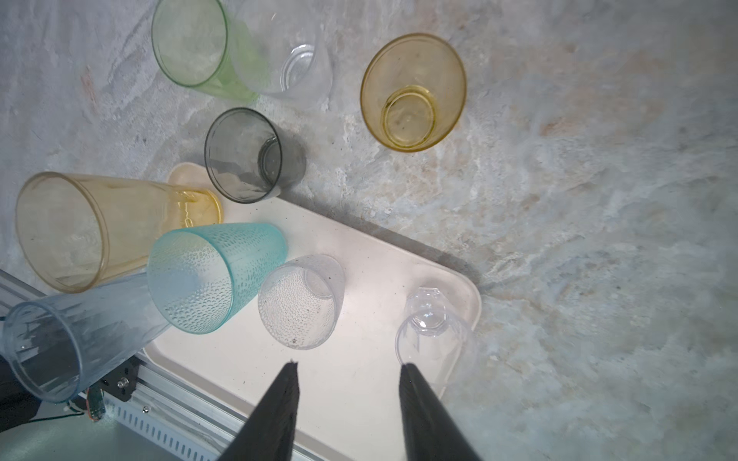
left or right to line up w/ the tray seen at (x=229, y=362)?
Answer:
left
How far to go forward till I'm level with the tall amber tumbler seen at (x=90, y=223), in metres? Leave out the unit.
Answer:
0.103
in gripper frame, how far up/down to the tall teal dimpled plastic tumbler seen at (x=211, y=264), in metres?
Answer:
down by 0.021
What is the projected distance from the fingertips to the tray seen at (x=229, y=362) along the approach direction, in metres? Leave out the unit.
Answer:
0.175
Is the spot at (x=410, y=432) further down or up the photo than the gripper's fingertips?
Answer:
down
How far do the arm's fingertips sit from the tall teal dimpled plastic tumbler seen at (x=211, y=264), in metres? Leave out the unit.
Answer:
0.149
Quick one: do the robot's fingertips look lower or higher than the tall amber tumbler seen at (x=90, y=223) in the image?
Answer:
lower
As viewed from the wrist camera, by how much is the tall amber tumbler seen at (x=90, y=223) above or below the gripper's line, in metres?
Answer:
up by 0.010
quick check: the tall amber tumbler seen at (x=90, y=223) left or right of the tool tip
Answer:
left
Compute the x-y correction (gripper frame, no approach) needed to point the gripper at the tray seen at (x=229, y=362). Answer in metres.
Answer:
left by 0.169; down by 0.217
